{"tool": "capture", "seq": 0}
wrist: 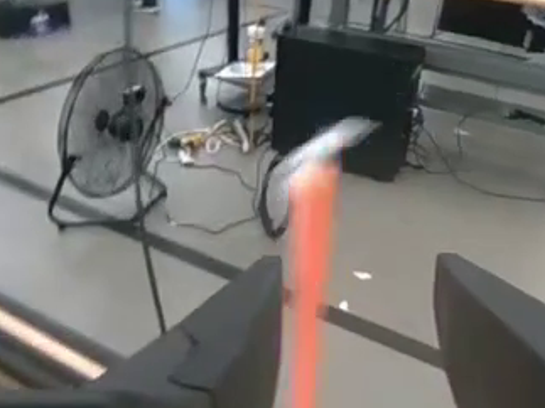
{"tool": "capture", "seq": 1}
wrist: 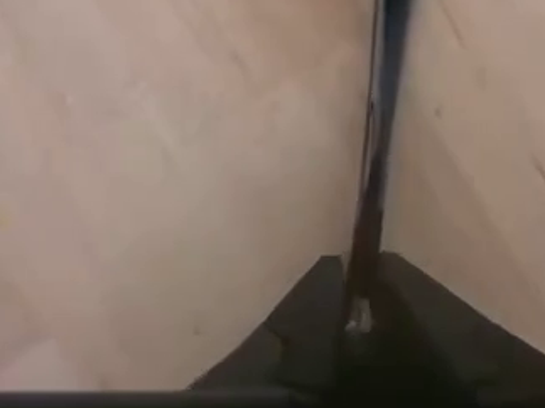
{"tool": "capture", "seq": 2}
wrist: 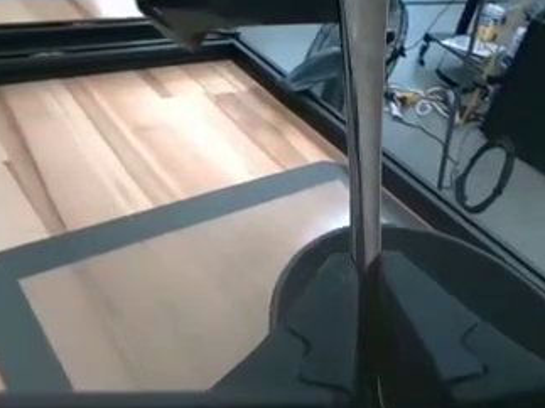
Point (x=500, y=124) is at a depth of 7.7 ft.
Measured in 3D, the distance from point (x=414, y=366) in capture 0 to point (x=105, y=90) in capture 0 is 4.3 ft.
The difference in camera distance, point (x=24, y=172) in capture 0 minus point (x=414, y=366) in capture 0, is 2.6 ft.
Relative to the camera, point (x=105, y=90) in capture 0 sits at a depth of 6.1 ft.
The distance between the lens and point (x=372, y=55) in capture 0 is 7.1 ft.
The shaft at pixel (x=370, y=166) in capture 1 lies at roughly 0.4 ft from the camera.
